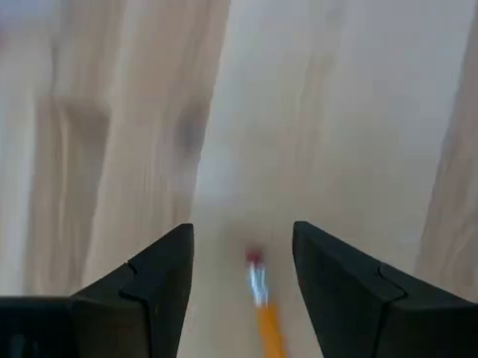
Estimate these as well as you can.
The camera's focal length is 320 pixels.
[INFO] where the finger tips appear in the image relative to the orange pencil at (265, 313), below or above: above
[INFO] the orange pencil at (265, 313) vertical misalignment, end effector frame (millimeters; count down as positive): 38
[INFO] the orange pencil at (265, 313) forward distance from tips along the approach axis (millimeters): 7
